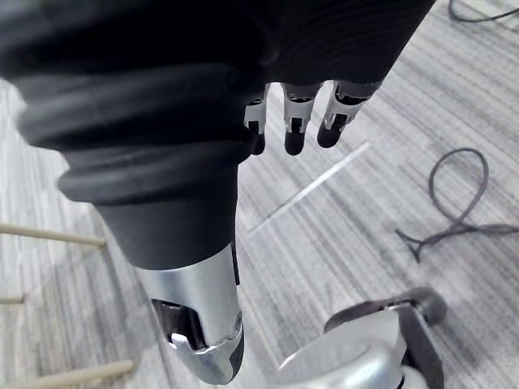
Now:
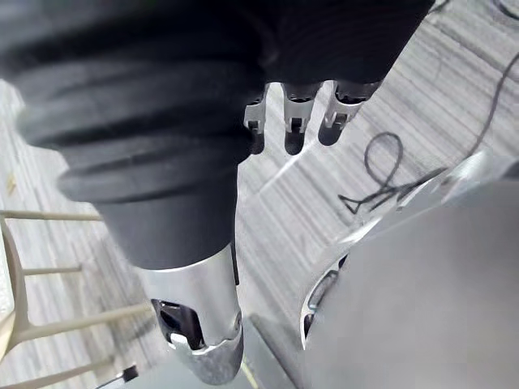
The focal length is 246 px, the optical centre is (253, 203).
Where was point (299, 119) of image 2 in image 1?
on the gripper
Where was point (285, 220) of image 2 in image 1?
[306, 260]
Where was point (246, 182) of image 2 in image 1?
[253, 204]
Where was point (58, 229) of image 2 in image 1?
[10, 246]
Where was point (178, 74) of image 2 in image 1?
on the gripper
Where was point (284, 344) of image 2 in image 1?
out of view
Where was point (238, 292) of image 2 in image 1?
hidden
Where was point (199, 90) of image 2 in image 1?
on the gripper
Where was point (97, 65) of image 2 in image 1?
on the gripper
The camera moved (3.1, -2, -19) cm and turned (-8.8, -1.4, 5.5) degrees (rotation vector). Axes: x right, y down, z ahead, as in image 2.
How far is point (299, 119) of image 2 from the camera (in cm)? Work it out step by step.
In image 1: it moves with the camera, so can't triangulate
Estimated depth ≈ 16.4 cm
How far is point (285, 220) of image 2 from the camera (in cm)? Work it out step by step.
In image 1: (306, 260)
Lens distortion: small
Without the rotation = (306, 260) rotated by (8.8, 1.4, -5.5) degrees = (314, 216)
Disparity in x = 314 − 285 = 29 px
Pixels from centre = 314 − 253 = 61 px
Depth = (focal length × move right − pixels from centre × move ahead) ÷ disparity = (246 × 3.1 − 61 × (-19)) ÷ 29 = (762.6 − (-1159)) ÷ 29 = 1921.6 ÷ 29 = 66.3 cm
